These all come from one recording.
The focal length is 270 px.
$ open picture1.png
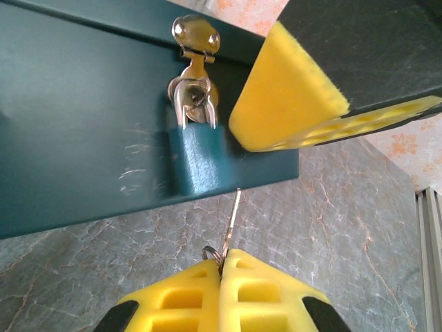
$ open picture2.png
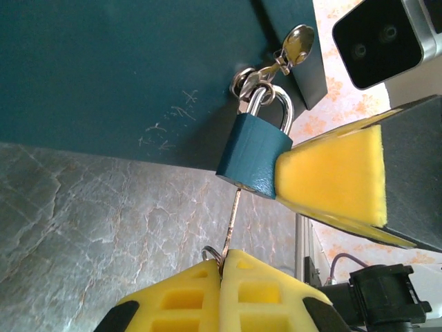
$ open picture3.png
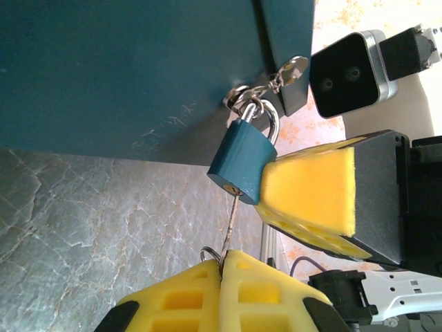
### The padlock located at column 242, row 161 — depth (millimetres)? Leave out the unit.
98

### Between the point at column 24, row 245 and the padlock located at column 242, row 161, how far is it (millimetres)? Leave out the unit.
86

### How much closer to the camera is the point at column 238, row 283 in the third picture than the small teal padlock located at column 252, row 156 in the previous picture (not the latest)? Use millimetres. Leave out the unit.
27

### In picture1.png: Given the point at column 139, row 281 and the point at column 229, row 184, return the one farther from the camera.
point at column 139, row 281

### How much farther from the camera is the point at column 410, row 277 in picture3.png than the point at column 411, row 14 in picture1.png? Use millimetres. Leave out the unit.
316

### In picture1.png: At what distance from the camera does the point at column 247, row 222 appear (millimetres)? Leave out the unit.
249

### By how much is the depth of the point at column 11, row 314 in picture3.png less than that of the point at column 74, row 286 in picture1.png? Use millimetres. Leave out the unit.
59

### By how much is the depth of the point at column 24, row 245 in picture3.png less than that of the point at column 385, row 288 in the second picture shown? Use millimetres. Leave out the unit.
279

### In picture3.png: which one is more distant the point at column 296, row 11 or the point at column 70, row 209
point at column 70, row 209

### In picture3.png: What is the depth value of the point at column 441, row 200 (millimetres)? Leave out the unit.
122

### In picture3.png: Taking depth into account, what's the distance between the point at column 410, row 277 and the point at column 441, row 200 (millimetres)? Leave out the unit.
352

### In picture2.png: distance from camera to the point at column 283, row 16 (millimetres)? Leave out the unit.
84

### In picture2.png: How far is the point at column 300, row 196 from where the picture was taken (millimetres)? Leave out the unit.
99

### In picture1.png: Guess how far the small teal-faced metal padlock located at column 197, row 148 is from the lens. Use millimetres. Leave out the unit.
96

